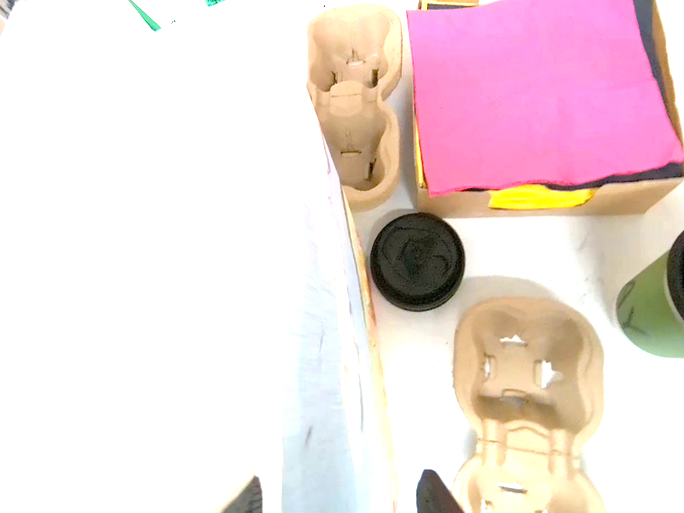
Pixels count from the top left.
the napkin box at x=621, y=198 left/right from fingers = right 24 centimetres
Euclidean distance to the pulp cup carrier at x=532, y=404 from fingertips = 28 centimetres
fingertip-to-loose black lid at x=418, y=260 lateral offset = right 8 centimetres
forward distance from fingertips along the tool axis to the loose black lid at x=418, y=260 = 25 centimetres
